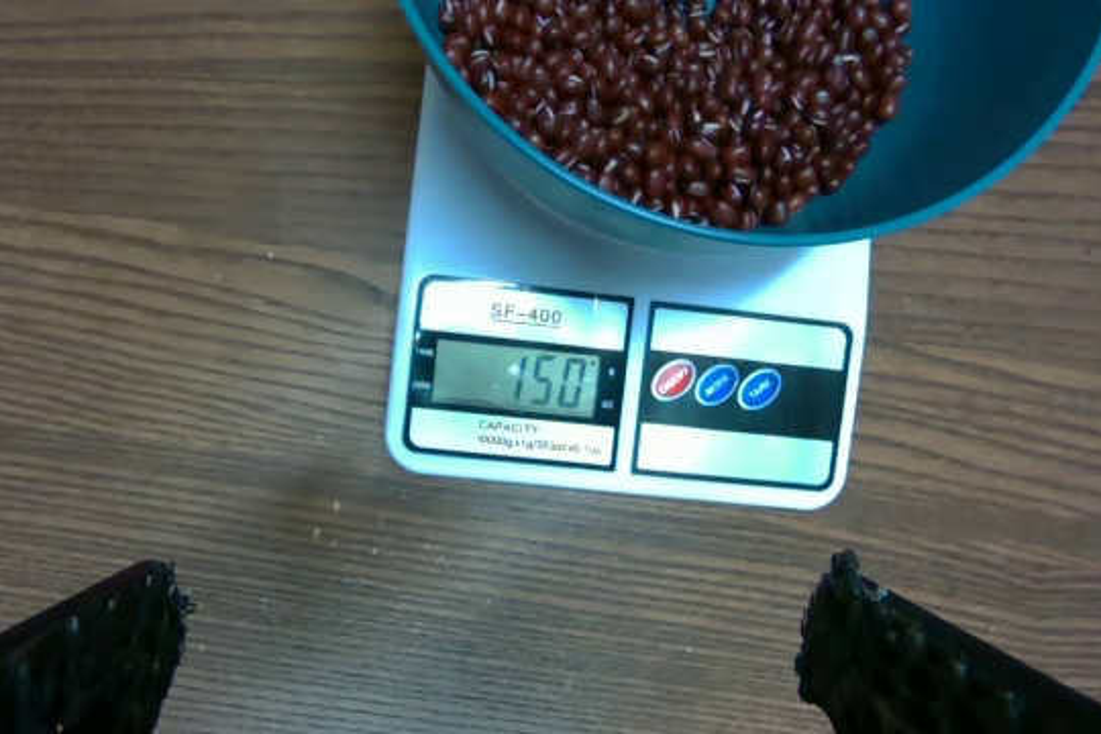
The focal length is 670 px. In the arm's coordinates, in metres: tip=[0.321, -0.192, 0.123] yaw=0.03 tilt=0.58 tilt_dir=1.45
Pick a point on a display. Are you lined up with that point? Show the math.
Display: pixel (492, 376)
Spot straight below the gripper: (464, 512)
Offset right in the picture: about 0.006 m
Offset up in the picture: about 0.044 m
Picture right, in the arm's axes = (cos(yaw), sin(yaw)) = (cos(0.03), sin(0.03)) = (1.000, 0.030)
Picture up, in the arm's axes = (-sin(yaw), cos(yaw)) = (-0.030, 1.000)
Move = offset right * picture right + offset up * picture up = 0.006 * (1.000, 0.030) + 0.044 * (-0.030, 1.000) = (0.005, 0.044) m
Target = tip + move = (0.321, -0.192) + (0.005, 0.044) = (0.326, -0.148) m
Length of the move = sqrt(0.005^2 + 0.044^2) = 0.044 m
Lined up (within 0.02 m)? 0.044 >= 0.02, so no
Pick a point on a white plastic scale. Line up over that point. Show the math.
White plastic scale: pixel (618, 365)
Spot straight below the gripper: (464, 512)
Offset right in the picture: about 0.046 m
Offset up in the picture: about 0.048 m
Picture right, in the arm's axes = (cos(yaw), sin(yaw)) = (cos(0.03), sin(0.03)) = (1.000, 0.030)
Picture up, in the arm's axes = (-sin(yaw), cos(yaw)) = (-0.030, 1.000)
Move = offset right * picture right + offset up * picture up = 0.046 * (1.000, 0.030) + 0.048 * (-0.030, 1.000) = (0.045, 0.049) m
Target = tip + move = (0.321, -0.192) + (0.045, 0.049) = (0.366, -0.143) m
Length of the move = sqrt(0.045^2 + 0.049^2) = 0.067 m
Already lined up (within 0.02 m)? 0.067 >= 0.02, so no
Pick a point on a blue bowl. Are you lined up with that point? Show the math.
Blue bowl: pixel (1008, 51)
Spot straight below the gripper: (464, 512)
Offset right in the picture: about 0.127 m
Offset up in the picture: about 0.119 m
Picture right, in the arm's axes = (cos(yaw), sin(yaw)) = (cos(0.03), sin(0.03)) = (1.000, 0.030)
Picture up, in the arm's axes = (-sin(yaw), cos(yaw)) = (-0.030, 1.000)
Move = offset right * picture right + offset up * picture up = 0.127 * (1.000, 0.030) + 0.119 * (-0.030, 1.000) = (0.123, 0.123) m
Target = tip + move = (0.321, -0.192) + (0.123, 0.123) = (0.444, -0.069) m
Length of the move = sqrt(0.123^2 + 0.123^2) = 0.174 m
Lined up (within 0.02 m)? 0.174 >= 0.02, so no
